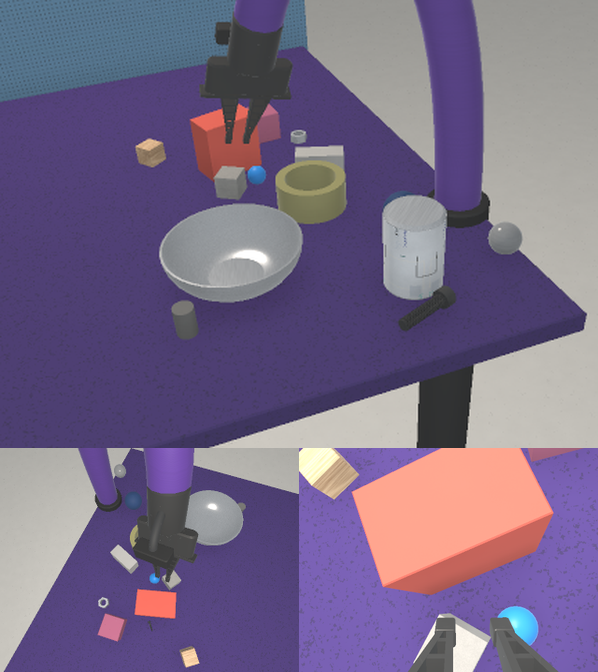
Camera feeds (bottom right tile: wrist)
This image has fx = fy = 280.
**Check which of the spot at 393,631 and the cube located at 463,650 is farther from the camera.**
The spot at 393,631 is more distant.

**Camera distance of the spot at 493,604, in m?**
The depth is 0.222 m.

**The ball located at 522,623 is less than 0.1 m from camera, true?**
No.

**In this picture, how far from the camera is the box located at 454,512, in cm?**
Estimated at 14.1 cm.

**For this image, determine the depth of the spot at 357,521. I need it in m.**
The camera is 0.259 m from the spot at 357,521.

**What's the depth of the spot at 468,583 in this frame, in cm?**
Looks like 22.8 cm.

